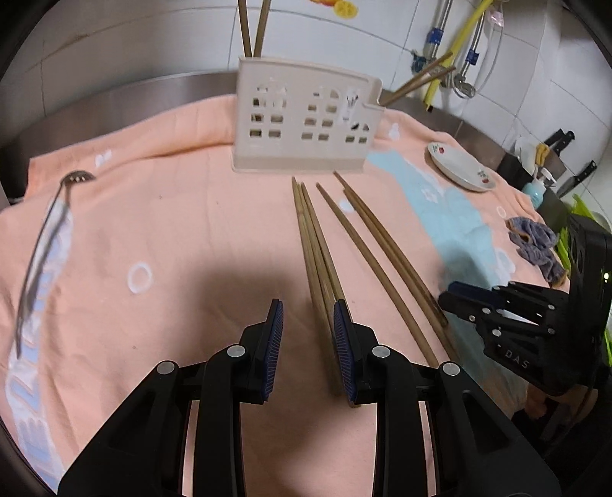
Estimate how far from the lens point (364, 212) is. about 26.5 centimeters
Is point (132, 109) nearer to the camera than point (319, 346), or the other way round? point (319, 346)
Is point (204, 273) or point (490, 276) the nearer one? point (204, 273)
